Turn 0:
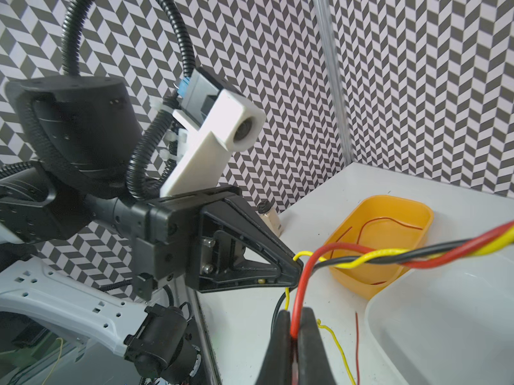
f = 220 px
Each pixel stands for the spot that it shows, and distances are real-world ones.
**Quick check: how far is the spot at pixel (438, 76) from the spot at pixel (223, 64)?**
Approx. 55.8cm

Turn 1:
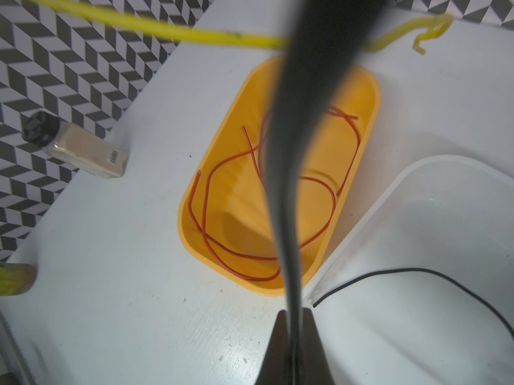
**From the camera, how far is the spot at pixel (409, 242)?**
Approx. 20.7cm

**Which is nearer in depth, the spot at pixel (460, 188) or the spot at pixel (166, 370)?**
The spot at pixel (460, 188)

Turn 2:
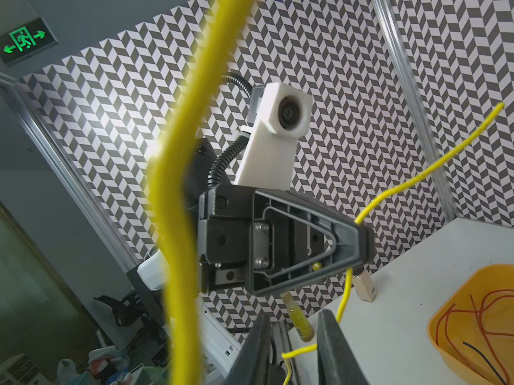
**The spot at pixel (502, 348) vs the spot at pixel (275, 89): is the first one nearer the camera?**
No

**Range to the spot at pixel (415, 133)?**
Approx. 69.3cm

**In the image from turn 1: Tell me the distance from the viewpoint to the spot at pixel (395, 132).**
Approx. 25.8cm

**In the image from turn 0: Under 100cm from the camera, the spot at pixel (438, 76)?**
Yes

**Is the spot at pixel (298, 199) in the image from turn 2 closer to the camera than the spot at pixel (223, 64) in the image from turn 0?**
Yes

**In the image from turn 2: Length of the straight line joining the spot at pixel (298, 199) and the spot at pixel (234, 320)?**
Approx. 72.7cm

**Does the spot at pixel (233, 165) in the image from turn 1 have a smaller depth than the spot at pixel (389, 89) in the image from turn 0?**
Yes

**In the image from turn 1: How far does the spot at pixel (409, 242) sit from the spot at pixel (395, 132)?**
Approx. 13.4cm

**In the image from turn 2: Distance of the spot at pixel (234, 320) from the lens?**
Approx. 74.0cm

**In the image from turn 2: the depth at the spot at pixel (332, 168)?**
Approx. 70.1cm

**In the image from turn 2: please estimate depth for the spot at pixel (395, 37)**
Approx. 64.9cm

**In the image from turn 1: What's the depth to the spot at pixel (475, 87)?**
Approx. 24.0cm

